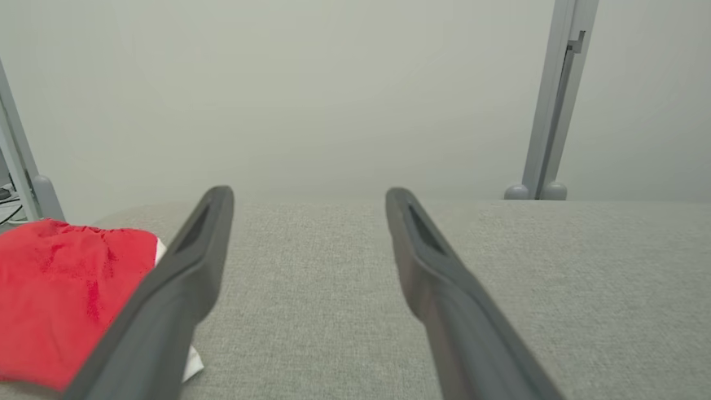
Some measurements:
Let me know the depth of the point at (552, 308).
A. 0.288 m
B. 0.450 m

A. 0.288 m

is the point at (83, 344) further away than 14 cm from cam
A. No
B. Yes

B. Yes

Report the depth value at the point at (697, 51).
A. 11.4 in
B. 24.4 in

B. 24.4 in

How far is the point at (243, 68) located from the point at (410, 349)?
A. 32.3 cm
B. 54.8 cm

B. 54.8 cm

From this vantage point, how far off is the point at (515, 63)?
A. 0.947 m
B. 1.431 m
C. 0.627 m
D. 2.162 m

C. 0.627 m

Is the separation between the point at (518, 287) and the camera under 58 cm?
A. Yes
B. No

A. Yes

